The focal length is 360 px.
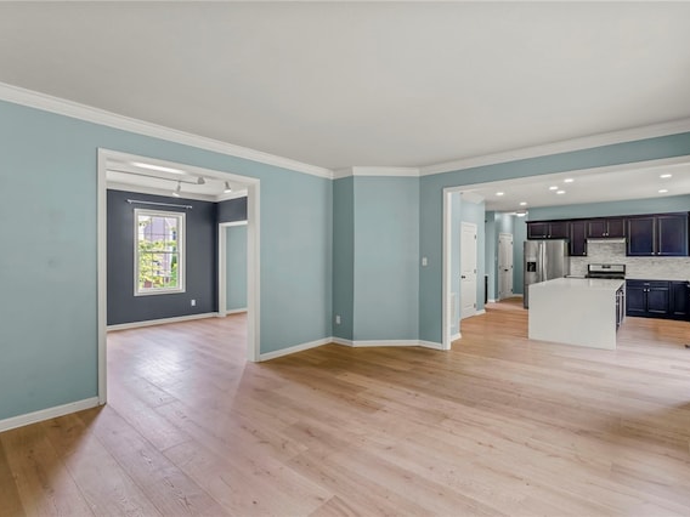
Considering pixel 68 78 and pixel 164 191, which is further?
pixel 164 191

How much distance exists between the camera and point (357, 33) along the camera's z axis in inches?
83.1

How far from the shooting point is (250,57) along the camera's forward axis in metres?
2.40

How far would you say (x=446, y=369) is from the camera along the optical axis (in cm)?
424

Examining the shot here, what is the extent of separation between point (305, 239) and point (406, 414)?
9.65 feet

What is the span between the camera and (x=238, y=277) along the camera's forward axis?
8.59 meters

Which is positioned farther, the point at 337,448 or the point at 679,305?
the point at 679,305

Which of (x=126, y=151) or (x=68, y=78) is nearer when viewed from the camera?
(x=68, y=78)

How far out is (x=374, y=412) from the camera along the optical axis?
10.2 feet

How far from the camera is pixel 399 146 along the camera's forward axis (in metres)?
4.26

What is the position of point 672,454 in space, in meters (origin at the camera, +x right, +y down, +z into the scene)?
(2.23, 1.33, 2.38)

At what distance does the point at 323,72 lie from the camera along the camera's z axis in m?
2.56

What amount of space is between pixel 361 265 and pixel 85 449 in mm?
3657

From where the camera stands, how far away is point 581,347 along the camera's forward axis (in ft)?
16.9

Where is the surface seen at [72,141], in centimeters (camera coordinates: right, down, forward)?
(-236, -102, 321)

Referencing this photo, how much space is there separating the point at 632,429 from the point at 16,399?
4842 millimetres

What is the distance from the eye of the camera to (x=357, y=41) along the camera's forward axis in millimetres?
2188

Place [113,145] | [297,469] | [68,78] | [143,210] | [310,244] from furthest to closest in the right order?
[143,210], [310,244], [113,145], [68,78], [297,469]

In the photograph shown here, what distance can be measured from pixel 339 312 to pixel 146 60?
3.98 meters

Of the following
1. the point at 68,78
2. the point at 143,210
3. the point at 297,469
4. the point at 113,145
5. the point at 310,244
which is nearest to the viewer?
the point at 297,469

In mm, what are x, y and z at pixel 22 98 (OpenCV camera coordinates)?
(-2550, -1266, 2952)

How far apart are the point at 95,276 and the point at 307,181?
2892mm

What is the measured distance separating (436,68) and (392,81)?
1.12 ft
